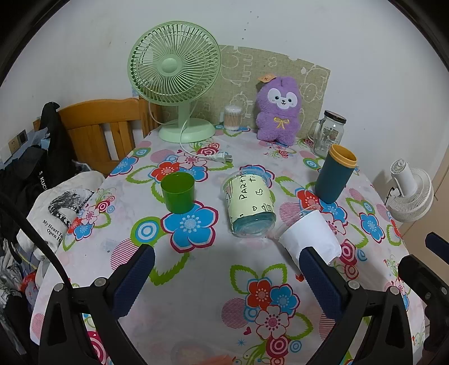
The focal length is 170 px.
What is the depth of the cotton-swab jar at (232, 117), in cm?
53.8
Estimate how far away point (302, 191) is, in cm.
33.1
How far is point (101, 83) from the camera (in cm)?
43.7
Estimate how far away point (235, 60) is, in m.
0.421
